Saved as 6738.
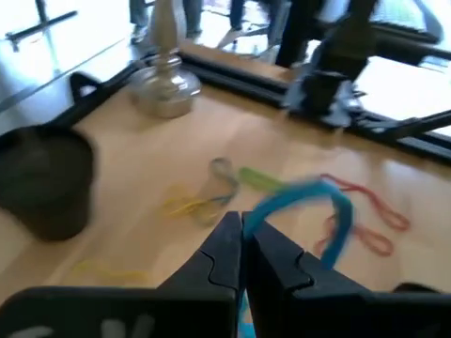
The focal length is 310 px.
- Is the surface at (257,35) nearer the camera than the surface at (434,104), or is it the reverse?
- the surface at (434,104)
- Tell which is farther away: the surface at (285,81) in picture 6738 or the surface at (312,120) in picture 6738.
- the surface at (285,81) in picture 6738
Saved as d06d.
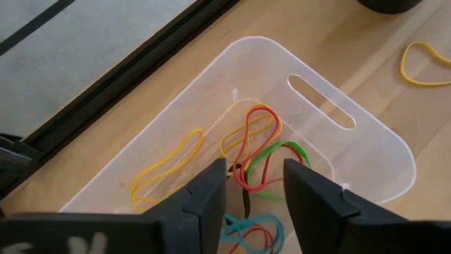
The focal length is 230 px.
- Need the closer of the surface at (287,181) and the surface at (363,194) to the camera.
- the surface at (287,181)
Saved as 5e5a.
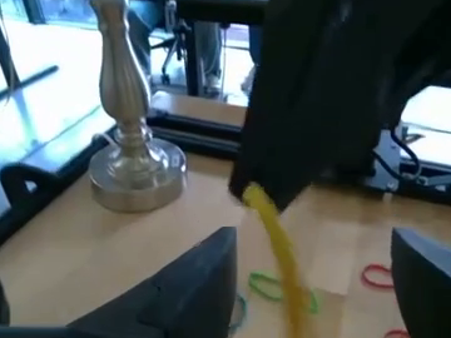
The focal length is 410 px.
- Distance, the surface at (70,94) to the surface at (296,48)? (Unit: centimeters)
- about 297.9 centimeters
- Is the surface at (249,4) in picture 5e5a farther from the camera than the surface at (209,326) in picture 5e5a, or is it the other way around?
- the surface at (249,4) in picture 5e5a
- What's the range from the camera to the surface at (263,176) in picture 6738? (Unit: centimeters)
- about 47.9 centimeters
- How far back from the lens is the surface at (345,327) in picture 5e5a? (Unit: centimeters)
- about 37.8 centimeters
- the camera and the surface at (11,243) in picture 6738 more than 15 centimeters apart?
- yes
